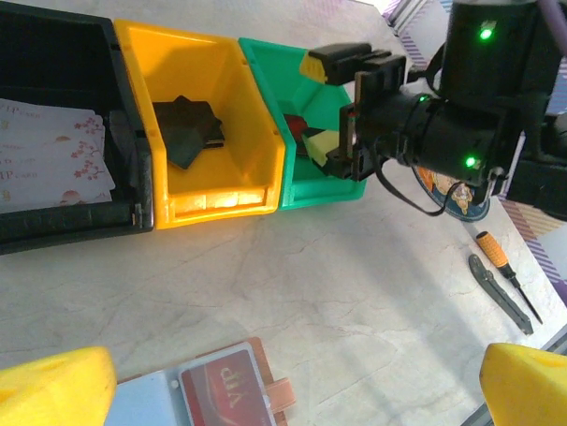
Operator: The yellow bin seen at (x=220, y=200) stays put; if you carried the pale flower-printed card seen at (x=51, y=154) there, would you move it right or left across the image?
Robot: Right.
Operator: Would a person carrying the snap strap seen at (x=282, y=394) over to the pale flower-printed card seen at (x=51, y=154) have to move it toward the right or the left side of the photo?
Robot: Left.
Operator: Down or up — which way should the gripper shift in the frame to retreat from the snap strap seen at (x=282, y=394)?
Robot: Up.
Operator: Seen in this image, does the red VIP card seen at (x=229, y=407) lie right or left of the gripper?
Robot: Left.
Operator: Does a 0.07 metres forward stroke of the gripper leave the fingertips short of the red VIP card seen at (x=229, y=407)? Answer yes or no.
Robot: Yes.
